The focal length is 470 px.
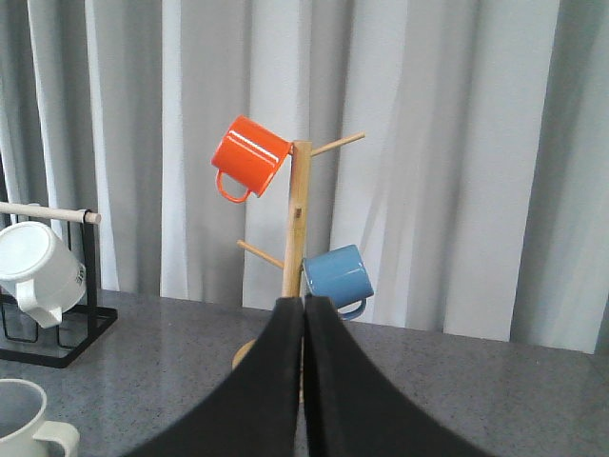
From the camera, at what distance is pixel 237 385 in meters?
0.074

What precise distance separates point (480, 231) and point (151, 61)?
1.757 ft

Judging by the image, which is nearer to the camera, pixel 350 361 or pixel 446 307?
pixel 350 361

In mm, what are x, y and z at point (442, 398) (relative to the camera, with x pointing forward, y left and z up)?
(563, -169, -216)

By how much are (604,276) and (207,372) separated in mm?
545

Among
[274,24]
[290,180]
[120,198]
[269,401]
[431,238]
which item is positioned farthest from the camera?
[120,198]

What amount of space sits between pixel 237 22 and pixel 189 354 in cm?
45.4

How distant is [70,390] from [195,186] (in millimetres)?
320

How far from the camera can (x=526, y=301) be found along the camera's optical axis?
694 millimetres

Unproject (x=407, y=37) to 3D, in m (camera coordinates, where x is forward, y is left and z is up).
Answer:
(0.594, -0.134, 0.226)

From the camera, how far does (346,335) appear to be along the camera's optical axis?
9.2 centimetres

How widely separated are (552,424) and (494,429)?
73 millimetres

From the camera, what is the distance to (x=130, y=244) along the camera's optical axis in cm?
77.3

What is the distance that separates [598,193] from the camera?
61.0cm

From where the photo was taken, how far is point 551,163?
631 millimetres

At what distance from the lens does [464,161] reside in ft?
2.094

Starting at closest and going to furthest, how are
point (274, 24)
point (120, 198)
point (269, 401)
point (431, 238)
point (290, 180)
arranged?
point (269, 401)
point (290, 180)
point (274, 24)
point (431, 238)
point (120, 198)

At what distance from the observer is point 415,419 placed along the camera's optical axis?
2.56 inches

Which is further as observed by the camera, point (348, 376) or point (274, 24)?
point (274, 24)

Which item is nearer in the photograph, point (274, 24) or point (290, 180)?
point (290, 180)

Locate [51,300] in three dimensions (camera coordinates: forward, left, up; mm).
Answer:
(549, 290, -96)

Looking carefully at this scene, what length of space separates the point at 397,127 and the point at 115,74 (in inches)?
16.52

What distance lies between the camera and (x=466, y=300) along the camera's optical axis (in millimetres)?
690
